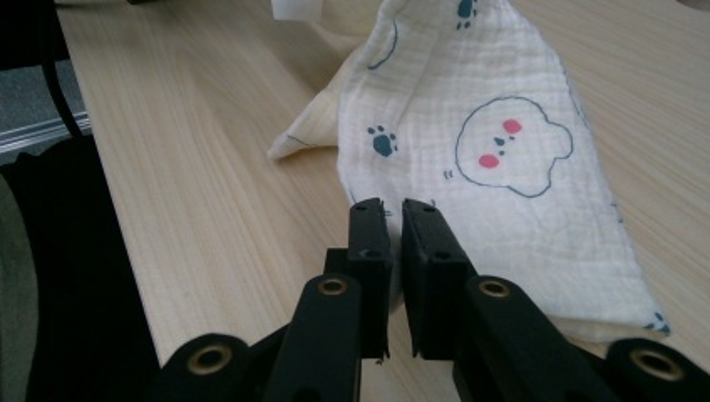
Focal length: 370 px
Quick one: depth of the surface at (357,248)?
7.8 centimetres

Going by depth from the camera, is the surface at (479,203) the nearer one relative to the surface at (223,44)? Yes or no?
Yes

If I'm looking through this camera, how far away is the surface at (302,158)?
20.2 centimetres

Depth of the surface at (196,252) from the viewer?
16.5 centimetres

